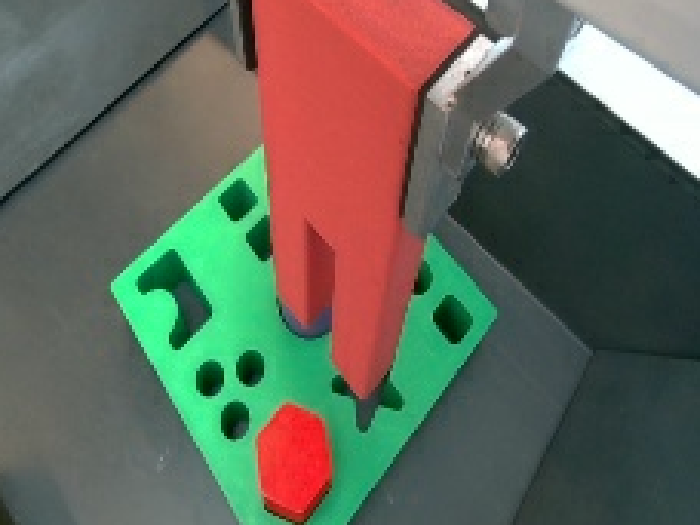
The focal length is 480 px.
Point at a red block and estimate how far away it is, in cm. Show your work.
Location: (293, 449)
Edges: (259, 463), (330, 463)
Size in the image = 330 − 259 = 71 px
Physical size ≈ 4.4 cm
Depth = focal length × physical size ÷ size in the image = 480 × 4.4 ÷ 71 = 29.7 cm
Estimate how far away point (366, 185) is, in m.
0.14
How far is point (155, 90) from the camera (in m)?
0.54
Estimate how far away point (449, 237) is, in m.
0.47
